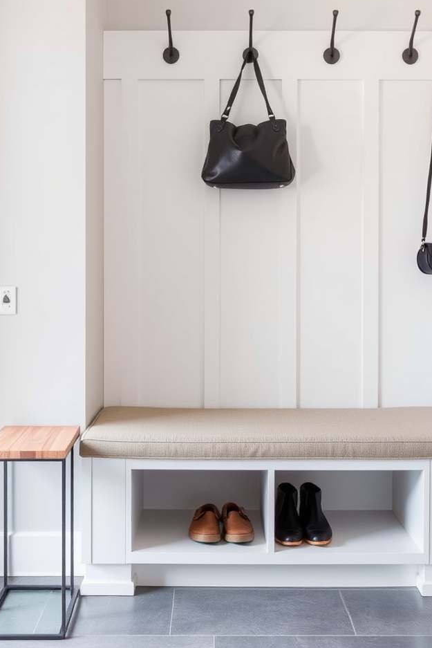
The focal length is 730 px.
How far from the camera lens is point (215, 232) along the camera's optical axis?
2796 mm

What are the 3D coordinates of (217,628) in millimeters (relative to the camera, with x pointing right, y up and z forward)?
(5, -908, 2183)

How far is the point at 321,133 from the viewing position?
2777 mm

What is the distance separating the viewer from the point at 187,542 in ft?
8.09

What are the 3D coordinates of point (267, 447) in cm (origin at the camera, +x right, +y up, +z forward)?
(17, -39, 233)

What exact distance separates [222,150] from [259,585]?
151 centimetres

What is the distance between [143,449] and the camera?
2346 mm

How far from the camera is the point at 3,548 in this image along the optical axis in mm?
2594

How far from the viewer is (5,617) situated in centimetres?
227

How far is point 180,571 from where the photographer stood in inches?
97.5

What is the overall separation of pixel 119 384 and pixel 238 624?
3.36ft

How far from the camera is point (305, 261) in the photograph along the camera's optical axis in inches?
110

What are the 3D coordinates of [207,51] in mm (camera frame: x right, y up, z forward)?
(-29, 1024, 2770)

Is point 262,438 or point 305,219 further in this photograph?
point 305,219

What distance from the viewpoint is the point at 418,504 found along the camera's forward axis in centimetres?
238

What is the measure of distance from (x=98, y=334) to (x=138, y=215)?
1.56ft

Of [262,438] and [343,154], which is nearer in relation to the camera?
[262,438]

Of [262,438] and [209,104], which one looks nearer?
[262,438]

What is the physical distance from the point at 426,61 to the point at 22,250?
165cm

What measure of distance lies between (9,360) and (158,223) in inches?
29.5

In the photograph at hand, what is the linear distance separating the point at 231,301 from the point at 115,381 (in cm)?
54
